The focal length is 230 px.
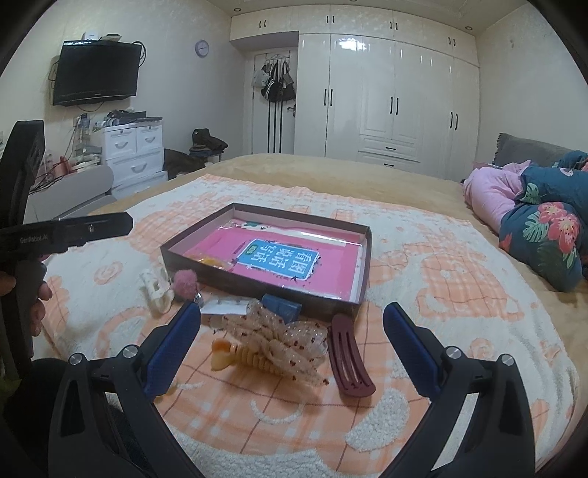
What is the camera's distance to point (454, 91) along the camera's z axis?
174.8 centimetres

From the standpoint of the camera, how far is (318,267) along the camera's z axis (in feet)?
1.174

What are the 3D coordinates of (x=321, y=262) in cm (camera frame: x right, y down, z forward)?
(4.9, 3.4, 37.0)

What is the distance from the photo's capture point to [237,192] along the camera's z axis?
0.698 m

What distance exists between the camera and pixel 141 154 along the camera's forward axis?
1307 mm

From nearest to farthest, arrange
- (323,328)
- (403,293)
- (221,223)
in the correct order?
(323,328)
(403,293)
(221,223)

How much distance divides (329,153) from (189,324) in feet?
9.269

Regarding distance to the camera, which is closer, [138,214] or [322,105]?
[138,214]

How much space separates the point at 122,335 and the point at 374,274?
37.0 cm

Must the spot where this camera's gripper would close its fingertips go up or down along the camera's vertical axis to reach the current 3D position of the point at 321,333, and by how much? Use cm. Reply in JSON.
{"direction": "down", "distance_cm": 5.3}

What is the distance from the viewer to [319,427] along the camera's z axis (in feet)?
0.452

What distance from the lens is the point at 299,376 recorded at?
0.155 m

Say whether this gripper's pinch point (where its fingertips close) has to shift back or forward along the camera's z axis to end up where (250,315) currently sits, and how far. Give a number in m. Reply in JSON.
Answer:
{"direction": "forward", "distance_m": 0.075}

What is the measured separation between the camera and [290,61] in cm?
256.3

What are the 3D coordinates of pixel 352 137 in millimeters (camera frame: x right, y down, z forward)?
(733, -1264, 2465)

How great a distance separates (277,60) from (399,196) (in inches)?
125.84

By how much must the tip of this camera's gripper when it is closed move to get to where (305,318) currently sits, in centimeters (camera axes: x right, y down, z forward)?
(1.6, 5.6, 13.2)

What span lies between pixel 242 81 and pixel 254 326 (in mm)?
3800

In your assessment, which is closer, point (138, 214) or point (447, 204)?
point (138, 214)

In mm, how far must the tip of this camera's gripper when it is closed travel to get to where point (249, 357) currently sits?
102

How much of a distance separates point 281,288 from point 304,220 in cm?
23.4

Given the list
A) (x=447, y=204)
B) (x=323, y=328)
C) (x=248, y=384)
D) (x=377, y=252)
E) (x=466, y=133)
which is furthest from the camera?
(x=466, y=133)

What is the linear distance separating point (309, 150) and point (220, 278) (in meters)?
2.703

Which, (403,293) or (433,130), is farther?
(433,130)

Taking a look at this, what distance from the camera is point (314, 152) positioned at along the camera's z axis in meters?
2.679

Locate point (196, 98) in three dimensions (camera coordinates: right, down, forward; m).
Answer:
(-1.119, -1.679, 2.085)

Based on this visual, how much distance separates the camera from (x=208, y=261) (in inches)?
12.98
